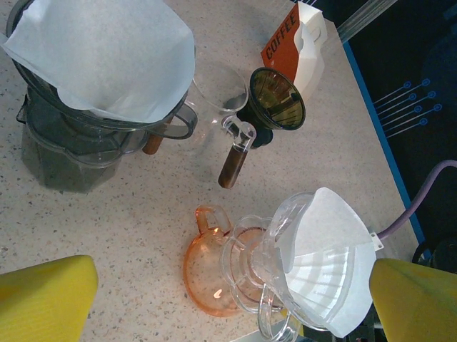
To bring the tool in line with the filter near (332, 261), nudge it right.
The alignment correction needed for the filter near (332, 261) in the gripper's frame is 3.1 inches to the right and 3.5 inches down.
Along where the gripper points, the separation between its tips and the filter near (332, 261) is 3.8 inches.
